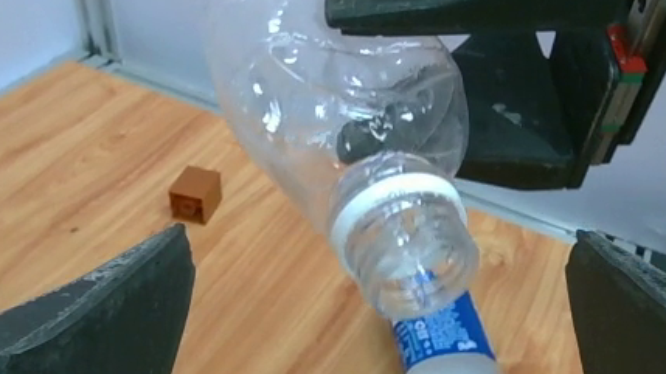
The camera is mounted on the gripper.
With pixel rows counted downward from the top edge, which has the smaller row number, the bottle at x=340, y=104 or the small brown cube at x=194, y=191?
The bottle.

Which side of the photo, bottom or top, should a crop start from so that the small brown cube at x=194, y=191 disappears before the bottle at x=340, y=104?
Bottom.

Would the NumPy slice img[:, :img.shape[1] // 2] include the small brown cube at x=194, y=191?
Yes.

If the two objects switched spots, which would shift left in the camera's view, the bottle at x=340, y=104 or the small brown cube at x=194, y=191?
The bottle.

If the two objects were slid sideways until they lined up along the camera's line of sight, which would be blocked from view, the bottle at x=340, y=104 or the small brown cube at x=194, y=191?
The small brown cube.

